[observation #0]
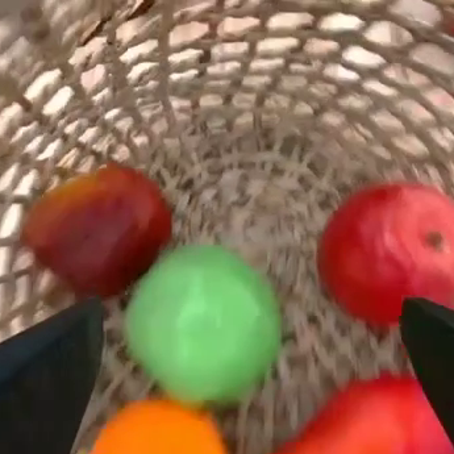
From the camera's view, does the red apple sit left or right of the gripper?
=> Right.
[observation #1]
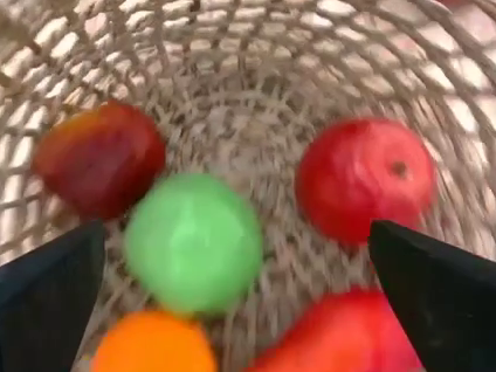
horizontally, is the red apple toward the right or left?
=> Right.
